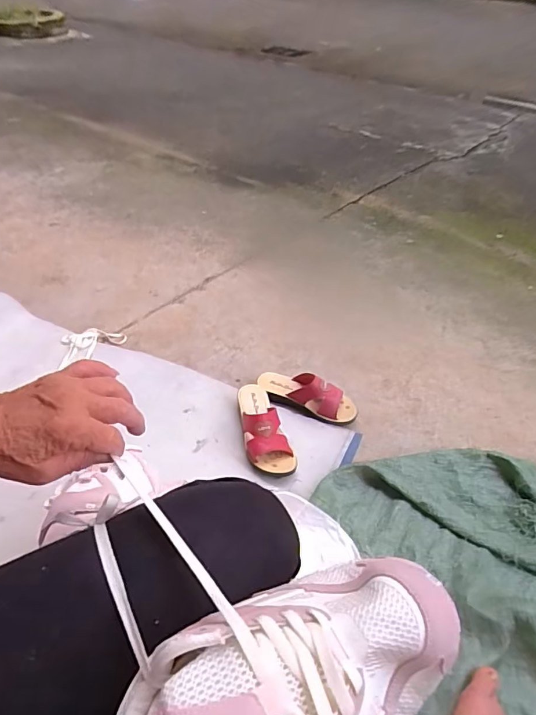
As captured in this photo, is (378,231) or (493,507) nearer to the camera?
(493,507)

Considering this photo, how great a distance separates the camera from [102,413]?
34.8 cm

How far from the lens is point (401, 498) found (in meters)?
0.828

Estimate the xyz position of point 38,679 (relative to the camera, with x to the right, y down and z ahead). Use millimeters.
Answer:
(-138, 193, 267)

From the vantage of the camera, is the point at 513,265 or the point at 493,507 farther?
the point at 513,265

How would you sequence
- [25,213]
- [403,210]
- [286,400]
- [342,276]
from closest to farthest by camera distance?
[286,400] → [342,276] → [25,213] → [403,210]

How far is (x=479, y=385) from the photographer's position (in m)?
1.077

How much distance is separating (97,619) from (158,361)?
83.8 centimetres

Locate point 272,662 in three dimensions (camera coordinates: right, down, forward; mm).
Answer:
(2, 167, 242)

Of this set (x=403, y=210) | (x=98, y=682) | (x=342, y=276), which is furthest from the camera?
(x=403, y=210)

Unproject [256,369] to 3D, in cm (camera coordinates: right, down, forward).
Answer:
(-2.8, 3.0, 108.9)

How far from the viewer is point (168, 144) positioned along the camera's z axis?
2.231 m

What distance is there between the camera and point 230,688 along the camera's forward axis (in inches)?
9.10

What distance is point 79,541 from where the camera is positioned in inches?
13.30

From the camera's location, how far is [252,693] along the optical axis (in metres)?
0.229

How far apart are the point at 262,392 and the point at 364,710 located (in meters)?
0.759

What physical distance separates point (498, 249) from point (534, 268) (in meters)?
0.145

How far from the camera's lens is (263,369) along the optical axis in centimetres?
109.1

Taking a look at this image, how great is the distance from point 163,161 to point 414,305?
1477mm

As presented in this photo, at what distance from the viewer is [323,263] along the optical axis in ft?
5.113

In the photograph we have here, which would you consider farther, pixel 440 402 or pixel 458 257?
pixel 458 257

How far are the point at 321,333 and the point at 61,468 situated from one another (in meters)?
0.948

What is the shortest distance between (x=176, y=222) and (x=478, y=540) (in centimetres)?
144.6
